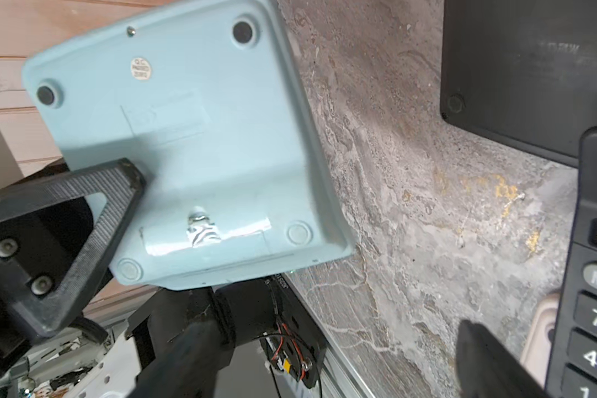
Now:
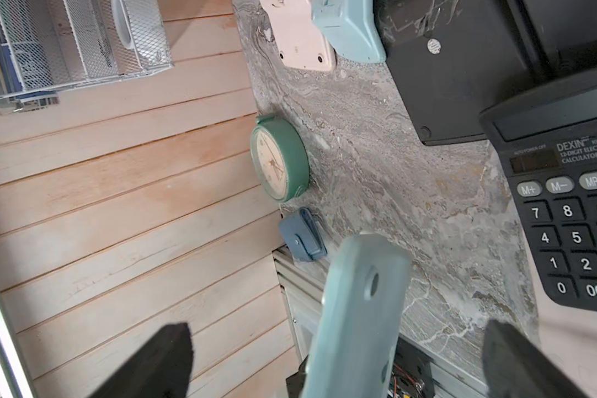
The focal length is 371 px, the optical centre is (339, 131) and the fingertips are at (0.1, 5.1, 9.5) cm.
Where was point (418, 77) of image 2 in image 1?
[494, 15]
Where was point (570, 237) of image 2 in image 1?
out of view
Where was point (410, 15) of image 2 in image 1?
out of view
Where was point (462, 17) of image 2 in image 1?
out of view
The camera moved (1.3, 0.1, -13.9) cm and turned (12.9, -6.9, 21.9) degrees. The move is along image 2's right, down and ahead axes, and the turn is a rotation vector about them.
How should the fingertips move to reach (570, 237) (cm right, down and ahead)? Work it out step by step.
In image 1: out of view, so can't triangulate
Estimated depth ~ 25.2 cm
Right of the camera ~ 15.8 cm
Down from the camera ~ 6.7 cm
From the fingertips = (right, down, depth) - fingertips = (15.8, 6.7, 25.2) - (0.1, 5.1, 9.5) = (15.7, 1.6, 15.7) cm
Between the fingers? no
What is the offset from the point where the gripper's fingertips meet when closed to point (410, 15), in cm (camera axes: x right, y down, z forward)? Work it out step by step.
In image 1: out of view, so can't triangulate
Estimated depth ~ 30.1 cm
Right of the camera ~ 5.7 cm
Down from the camera ~ -8.8 cm
From the fingertips = (right, down, depth) - fingertips = (5.7, -8.8, 30.1) - (0.1, 5.1, 9.5) = (5.6, -13.9, 20.6) cm
Between the fingers? no
